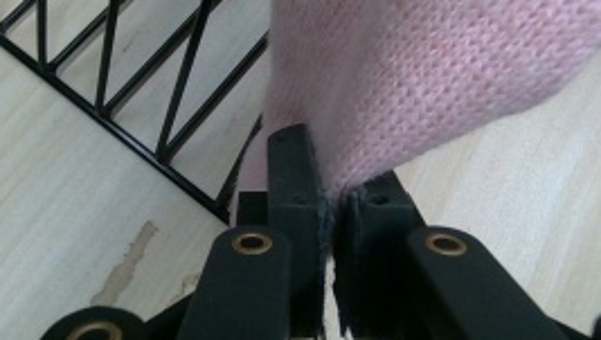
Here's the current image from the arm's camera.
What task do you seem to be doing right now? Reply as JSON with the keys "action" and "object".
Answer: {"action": "gripping", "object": "knitted fabric"}
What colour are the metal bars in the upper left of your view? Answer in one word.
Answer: Black
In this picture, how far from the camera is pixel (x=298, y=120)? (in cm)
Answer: 11.2 cm
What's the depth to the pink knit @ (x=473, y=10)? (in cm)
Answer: 7.3 cm
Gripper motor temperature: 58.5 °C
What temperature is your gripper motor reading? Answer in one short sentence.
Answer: My gripper motor is reading 58.5 °C.
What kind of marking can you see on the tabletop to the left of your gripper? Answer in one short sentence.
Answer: There is an irregular brownish stain or worn patch on the surface.
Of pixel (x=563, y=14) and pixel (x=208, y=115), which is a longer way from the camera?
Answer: pixel (x=208, y=115)
